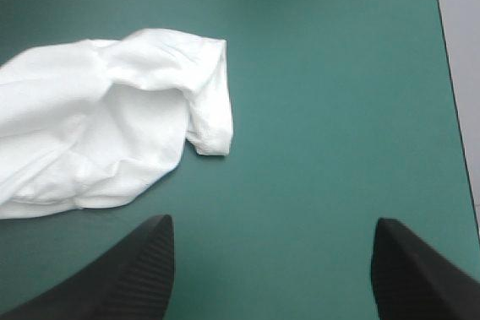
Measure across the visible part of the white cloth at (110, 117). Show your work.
True span ≈ 12.6 cm
Endpoints: (101, 40), (122, 203)
Apparent span = sqrt((122 - 101)^2 + (203 - 40)^2) = 164 px
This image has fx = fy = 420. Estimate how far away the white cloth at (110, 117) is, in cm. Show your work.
Distance = focal length * true span / apparent span = 420 * 12.6 / 164 = 32.3 cm
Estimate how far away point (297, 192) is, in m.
0.35
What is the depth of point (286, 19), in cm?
39.6
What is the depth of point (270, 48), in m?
0.38
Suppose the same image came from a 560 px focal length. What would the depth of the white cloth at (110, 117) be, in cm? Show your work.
Distance = focal length * true span / apparent span = 560 * 12.6 / 164 = 43.0 cm
